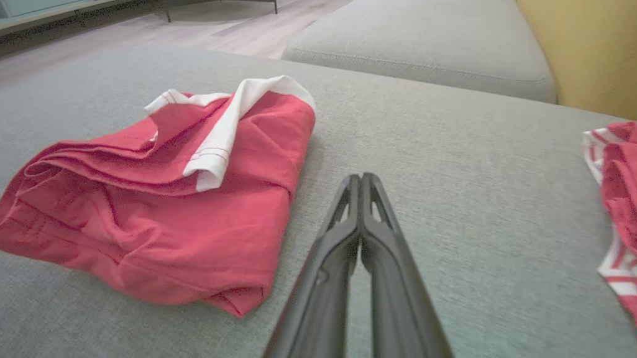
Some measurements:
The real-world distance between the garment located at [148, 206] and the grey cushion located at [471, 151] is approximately 234 mm.
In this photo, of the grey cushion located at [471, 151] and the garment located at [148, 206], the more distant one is the grey cushion.
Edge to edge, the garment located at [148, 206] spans 132 mm.
